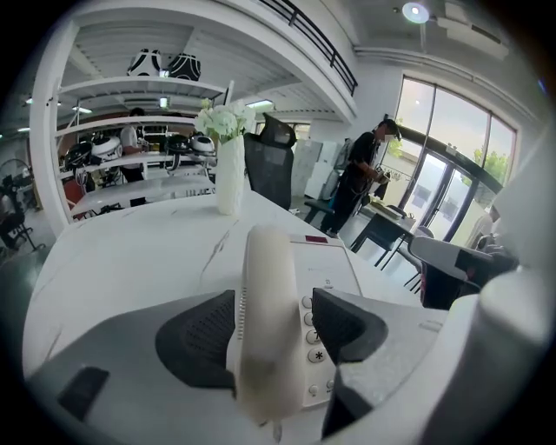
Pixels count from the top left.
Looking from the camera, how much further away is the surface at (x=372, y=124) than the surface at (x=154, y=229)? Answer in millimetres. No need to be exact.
approximately 2178mm

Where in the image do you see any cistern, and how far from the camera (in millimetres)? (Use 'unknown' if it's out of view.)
unknown

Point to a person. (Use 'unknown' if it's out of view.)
(x=360, y=174)

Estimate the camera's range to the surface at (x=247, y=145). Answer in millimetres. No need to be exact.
approximately 570mm

